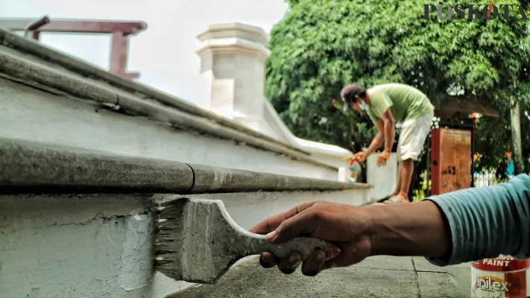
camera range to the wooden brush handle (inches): 27.9
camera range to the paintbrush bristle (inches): 30.2
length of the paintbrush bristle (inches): 3.9
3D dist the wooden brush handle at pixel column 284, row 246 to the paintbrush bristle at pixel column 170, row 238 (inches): 6.2
